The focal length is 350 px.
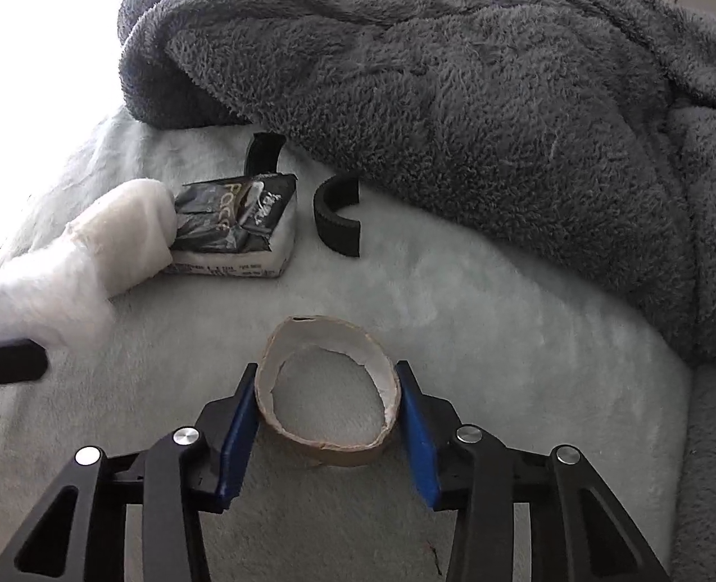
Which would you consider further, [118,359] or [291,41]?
[291,41]

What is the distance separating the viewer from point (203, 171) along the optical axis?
0.206 meters

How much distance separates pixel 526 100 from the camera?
0.136 meters

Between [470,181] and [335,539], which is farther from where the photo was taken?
[470,181]

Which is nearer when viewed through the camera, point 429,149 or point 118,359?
point 118,359

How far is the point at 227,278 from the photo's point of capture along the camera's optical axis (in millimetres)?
152

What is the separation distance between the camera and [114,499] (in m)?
0.055

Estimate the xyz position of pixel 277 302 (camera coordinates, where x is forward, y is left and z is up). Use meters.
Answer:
(0.145, 0.034, -0.005)

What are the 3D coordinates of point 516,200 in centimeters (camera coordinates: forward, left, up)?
(15.0, -7.7, 4.2)

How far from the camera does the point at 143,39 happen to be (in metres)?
0.161

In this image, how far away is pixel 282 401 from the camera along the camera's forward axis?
0.388 feet

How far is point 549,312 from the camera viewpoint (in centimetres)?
14.9

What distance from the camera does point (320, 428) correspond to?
0.113m

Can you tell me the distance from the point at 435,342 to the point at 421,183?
83 mm

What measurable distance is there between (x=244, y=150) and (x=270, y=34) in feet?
0.290

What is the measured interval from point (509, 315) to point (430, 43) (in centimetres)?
16.1

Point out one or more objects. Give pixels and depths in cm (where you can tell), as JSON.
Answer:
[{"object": "empty cardboard tape ring", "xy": [329, 395]}, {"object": "thick dark grey blanket", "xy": [469, 87], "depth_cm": 14.6}, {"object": "black snack packet", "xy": [239, 221], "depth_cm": 15.2}]

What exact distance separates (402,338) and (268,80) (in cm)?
15.7
